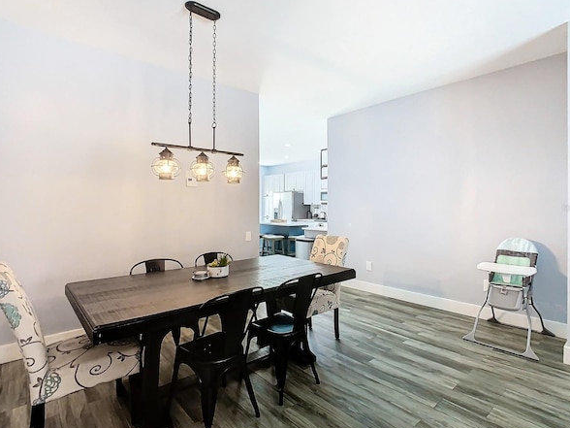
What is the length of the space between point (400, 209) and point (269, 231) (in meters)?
5.29

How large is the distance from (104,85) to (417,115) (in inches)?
152

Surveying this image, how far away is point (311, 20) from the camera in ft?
8.57

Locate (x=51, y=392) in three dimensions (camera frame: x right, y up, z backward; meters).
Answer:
(-1.24, -0.95, -1.71)

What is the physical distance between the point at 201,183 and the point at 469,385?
337 cm

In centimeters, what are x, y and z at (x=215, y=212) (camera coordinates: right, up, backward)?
(-90, 3, -410)

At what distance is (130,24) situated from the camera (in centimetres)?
273

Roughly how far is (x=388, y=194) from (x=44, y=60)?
4335 millimetres

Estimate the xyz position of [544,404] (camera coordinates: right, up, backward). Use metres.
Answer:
(1.81, -1.32, -2.20)

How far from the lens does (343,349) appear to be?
301 cm

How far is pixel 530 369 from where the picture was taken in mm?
2656

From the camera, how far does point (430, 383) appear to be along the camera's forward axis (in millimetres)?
2451

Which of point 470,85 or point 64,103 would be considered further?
point 470,85

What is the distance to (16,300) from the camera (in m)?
1.67

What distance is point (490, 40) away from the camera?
9.56 feet

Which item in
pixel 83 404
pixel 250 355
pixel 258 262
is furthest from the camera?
pixel 258 262

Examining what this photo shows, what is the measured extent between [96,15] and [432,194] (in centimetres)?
414

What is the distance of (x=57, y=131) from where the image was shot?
3016 mm

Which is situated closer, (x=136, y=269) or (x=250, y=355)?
(x=250, y=355)

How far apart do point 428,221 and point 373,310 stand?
1.40 m

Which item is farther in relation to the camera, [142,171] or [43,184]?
[142,171]

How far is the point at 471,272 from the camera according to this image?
3869 mm

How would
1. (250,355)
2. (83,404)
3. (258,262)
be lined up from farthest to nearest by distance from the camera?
(258,262), (250,355), (83,404)
